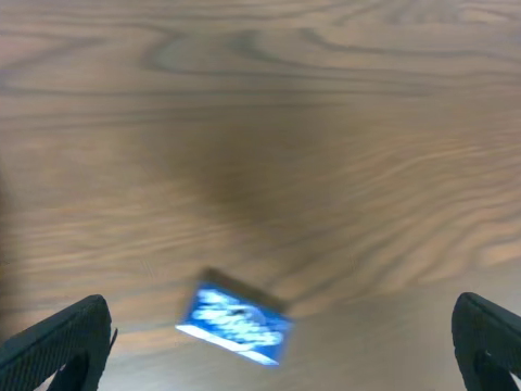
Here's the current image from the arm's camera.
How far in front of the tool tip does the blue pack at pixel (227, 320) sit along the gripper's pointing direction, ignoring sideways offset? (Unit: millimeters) 129 mm.
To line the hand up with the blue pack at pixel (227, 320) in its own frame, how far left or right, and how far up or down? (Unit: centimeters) 3.7 cm to the left, 12.6 cm down.
